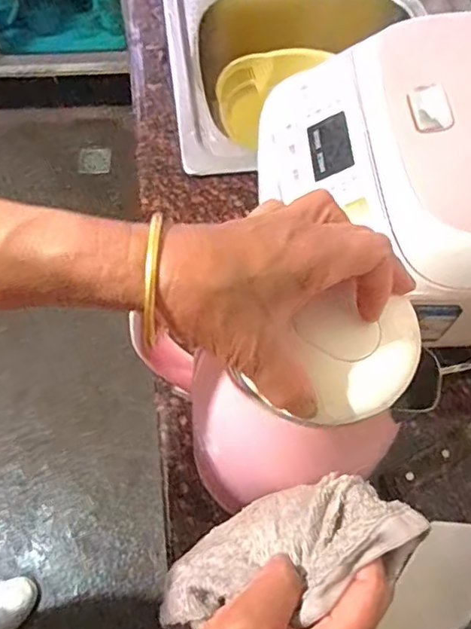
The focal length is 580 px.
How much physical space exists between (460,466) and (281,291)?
1.165ft

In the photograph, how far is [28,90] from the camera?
5.818ft

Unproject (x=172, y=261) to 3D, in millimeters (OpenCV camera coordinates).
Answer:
(-25, -21, 237)

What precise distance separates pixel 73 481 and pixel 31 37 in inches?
52.69

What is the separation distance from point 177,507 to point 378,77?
401 mm

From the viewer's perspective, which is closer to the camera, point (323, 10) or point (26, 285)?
point (26, 285)

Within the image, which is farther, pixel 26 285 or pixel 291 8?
pixel 291 8

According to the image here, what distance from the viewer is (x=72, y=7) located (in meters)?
1.722

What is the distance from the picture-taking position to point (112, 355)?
4.635 ft

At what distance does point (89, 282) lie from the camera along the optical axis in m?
0.240

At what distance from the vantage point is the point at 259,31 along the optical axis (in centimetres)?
88.5

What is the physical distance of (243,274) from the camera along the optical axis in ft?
0.803

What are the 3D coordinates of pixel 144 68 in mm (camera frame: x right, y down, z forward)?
(-114, -309, 753)

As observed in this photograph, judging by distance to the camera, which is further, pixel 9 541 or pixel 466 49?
pixel 9 541

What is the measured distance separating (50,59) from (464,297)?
1.638m

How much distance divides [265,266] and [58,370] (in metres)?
1.250

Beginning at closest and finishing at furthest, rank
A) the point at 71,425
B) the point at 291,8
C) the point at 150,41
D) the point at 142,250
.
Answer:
the point at 142,250
the point at 150,41
the point at 291,8
the point at 71,425

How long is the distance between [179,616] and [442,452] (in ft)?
0.990

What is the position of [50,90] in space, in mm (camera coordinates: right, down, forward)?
(-550, -662, 1782)

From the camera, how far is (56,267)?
24.0cm

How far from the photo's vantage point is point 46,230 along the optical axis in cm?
24.1

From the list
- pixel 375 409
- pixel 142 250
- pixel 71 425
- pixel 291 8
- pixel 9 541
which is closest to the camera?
pixel 142 250

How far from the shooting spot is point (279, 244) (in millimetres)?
254
